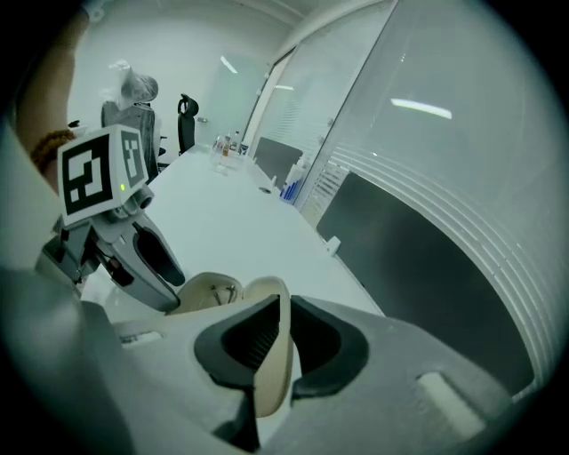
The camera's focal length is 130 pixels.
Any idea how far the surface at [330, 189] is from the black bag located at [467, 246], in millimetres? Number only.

not in this picture

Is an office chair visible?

yes

